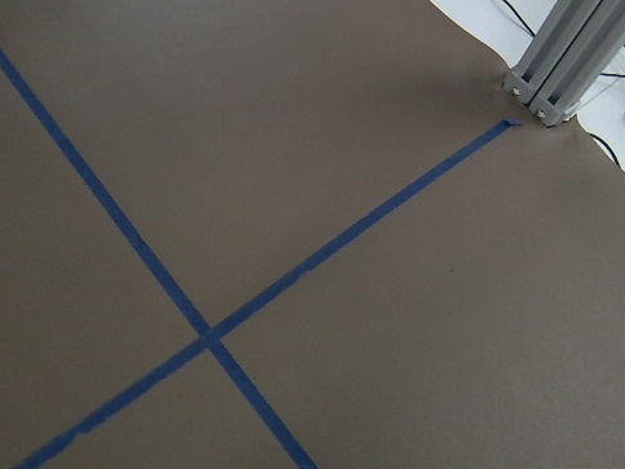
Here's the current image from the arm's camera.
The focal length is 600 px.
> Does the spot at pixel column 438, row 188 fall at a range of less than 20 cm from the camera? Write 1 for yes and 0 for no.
0
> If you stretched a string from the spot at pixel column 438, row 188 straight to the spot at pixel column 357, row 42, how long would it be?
~17.8 cm
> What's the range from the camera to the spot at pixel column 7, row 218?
~44.7 cm
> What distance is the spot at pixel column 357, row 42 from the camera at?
~58.7 cm
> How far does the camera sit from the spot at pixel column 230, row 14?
~58.1 cm
